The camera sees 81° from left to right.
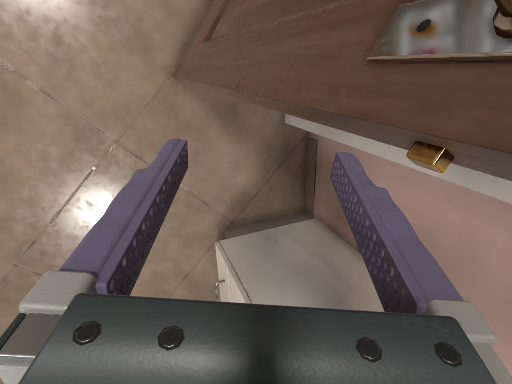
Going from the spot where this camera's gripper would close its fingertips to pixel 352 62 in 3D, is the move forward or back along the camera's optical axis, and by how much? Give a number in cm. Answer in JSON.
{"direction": "forward", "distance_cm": 6.3}

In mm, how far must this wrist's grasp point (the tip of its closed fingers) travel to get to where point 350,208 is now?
58

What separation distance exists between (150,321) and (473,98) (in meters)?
0.166

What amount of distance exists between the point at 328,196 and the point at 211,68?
806 mm

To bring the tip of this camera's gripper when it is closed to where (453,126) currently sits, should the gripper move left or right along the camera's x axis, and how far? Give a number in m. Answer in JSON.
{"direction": "right", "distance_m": 0.093}

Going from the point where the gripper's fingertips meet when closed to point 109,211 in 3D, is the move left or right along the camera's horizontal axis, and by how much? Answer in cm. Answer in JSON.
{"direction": "left", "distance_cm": 5.3}

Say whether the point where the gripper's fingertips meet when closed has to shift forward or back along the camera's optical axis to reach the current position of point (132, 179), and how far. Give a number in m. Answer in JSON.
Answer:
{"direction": "back", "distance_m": 0.046}

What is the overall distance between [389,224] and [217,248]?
1115 mm

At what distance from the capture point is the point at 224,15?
721 mm

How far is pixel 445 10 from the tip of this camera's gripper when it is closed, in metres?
0.136

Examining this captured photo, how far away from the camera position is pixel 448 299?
0.081m

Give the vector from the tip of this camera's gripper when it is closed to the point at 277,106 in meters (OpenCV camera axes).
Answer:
(0.022, -0.081, 0.178)

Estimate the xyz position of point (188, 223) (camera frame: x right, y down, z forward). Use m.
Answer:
(-0.280, 0.131, 1.239)

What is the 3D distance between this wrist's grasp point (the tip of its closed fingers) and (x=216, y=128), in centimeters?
100.8

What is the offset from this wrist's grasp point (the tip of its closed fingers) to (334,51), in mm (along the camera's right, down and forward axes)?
(65, -103, 90)

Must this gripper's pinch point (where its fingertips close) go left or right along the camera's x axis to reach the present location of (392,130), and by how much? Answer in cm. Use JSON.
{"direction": "right", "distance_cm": 8.1}

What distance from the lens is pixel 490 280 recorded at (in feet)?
2.250

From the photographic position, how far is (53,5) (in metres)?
0.837

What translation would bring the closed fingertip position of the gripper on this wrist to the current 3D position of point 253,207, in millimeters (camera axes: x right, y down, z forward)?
(-14, 87, 1163)

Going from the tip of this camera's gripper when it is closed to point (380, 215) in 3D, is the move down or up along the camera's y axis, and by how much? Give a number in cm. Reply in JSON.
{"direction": "down", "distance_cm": 2.7}
